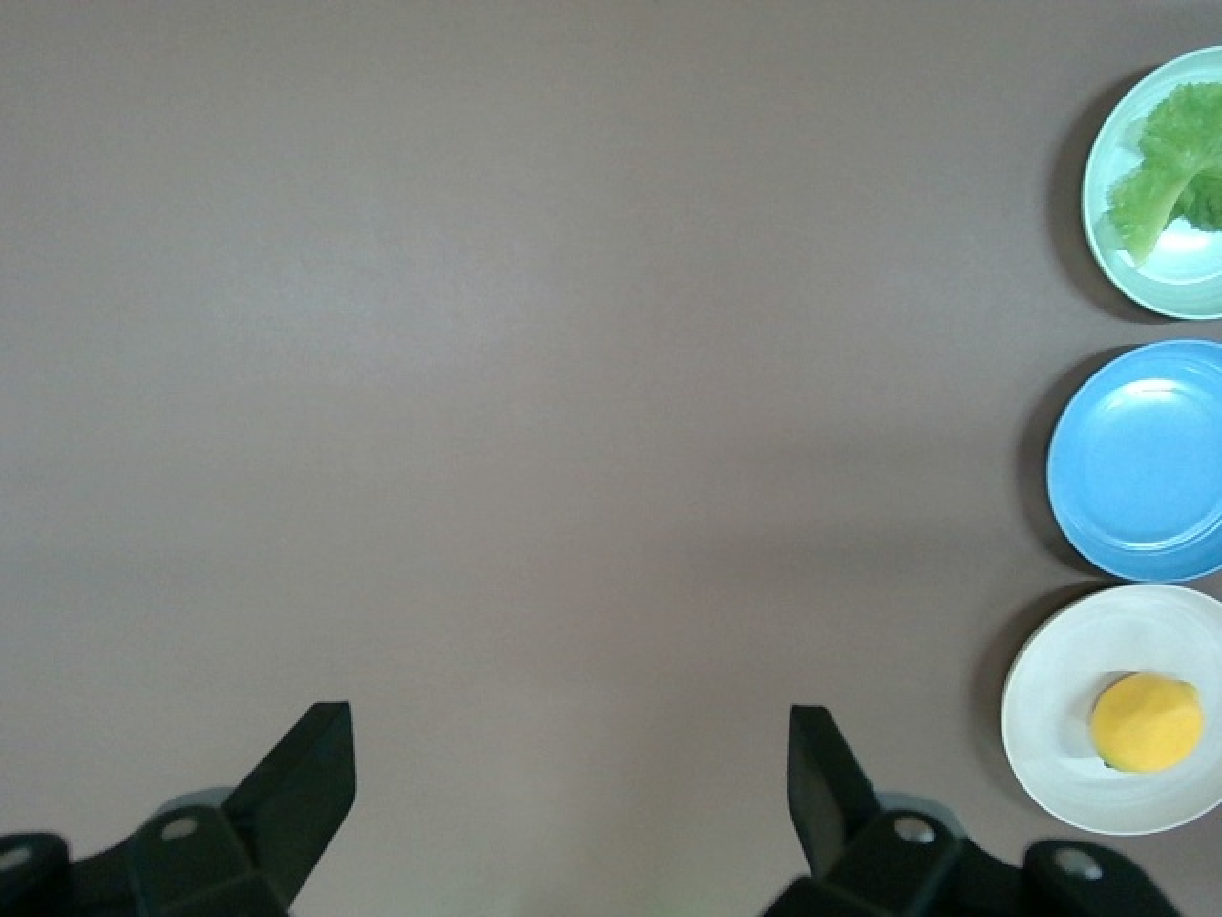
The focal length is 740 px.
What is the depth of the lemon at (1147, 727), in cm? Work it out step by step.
True size ≈ 7.9 cm
Endpoints: (1147, 673), (1147, 772)
Size in the image = 772 - 673 = 99 px
Depth = focal length * true size / size in the image = 740 * 7.9 / 99 = 59.1 cm
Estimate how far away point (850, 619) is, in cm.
63.5
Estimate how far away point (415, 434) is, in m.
0.615
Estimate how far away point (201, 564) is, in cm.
63.2
